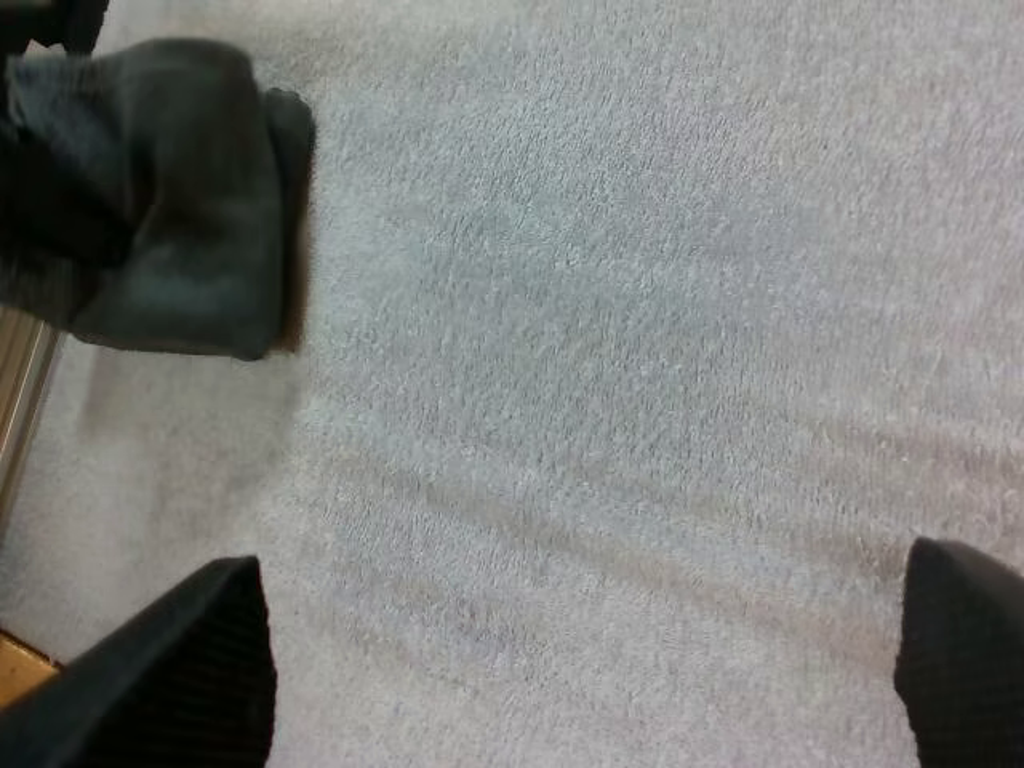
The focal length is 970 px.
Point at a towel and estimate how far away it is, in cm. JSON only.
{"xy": [183, 224], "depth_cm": 50.3}
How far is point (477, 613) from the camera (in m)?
0.415
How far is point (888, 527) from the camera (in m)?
0.338
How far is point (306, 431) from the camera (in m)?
0.492
